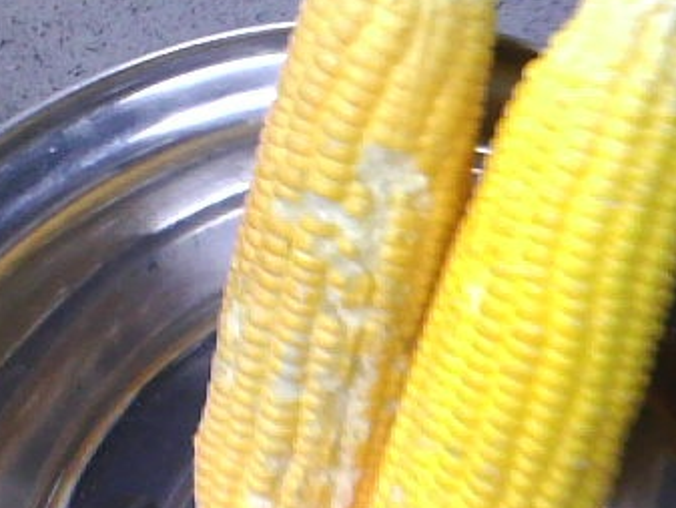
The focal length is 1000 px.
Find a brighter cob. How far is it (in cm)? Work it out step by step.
Pixel: (550, 306)
Endpoints: (447, 270), (656, 339)
Size in pixels = √((656 − 447)² + (339 − 270)²) = 220 px
Physical size ≈ 4.4 cm
Depth = focal length × physical size / size in pixels = 1000 × 4.4 / 220 = 20.0 cm
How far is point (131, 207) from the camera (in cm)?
25.0
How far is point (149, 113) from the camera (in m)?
0.242
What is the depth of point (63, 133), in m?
0.239
